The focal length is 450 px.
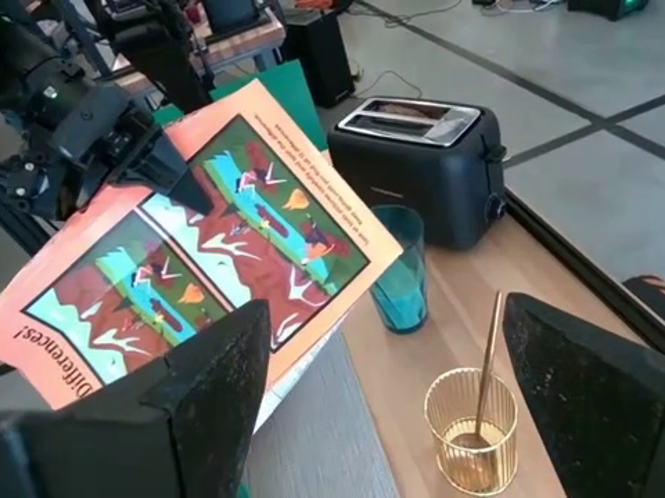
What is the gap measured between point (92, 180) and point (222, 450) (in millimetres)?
312

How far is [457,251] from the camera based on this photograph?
0.682m

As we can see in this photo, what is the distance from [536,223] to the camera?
26.20 inches

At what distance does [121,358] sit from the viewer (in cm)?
35.5

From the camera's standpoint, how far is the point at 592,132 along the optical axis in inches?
85.28

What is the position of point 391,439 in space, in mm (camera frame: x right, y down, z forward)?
(66, 212, 500)

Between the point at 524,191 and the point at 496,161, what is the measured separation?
150.8cm

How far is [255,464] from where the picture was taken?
1.707 ft

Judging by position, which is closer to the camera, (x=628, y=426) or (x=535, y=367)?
(x=628, y=426)

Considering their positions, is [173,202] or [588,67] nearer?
[173,202]

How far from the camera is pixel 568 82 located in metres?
2.587

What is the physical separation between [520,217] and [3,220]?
0.809 m

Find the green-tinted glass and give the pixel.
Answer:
(399, 282)

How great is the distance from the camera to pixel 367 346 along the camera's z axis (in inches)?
23.63

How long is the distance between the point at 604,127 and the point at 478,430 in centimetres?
221.7

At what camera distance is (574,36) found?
3.015 meters

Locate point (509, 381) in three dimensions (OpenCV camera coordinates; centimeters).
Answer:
(20.1, 15.1, 51.1)

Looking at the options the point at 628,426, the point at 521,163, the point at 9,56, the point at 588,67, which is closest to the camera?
the point at 628,426
